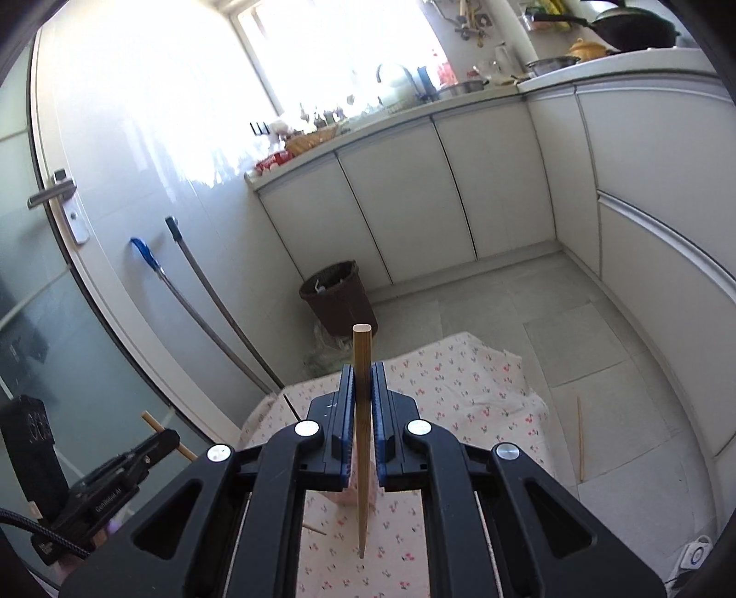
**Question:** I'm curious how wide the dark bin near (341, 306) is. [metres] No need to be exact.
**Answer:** 0.22m.

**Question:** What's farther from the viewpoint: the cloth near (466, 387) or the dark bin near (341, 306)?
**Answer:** The dark bin.

